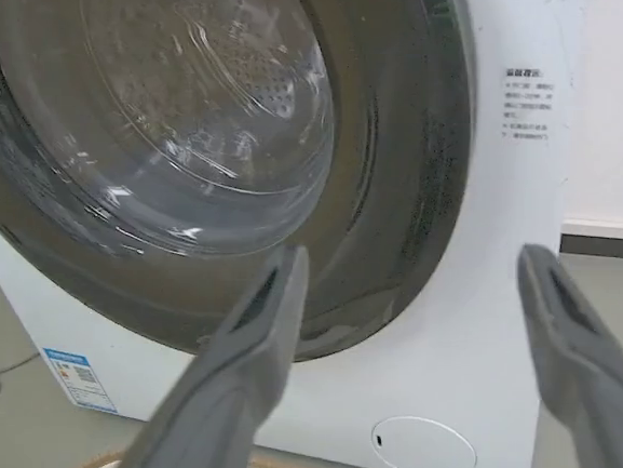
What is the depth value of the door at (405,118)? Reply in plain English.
0.312 m or so.
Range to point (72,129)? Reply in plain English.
I'd say 0.530 m.
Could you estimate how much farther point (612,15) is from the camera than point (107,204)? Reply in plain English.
by 0.163 m
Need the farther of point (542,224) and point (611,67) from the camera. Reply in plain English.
Point (611,67) is farther.
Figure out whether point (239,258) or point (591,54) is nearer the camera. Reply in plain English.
Going with point (239,258).
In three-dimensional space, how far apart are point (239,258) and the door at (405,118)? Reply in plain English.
Estimated: 0.224 m.
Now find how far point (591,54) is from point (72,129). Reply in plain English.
The distance is about 0.692 m.
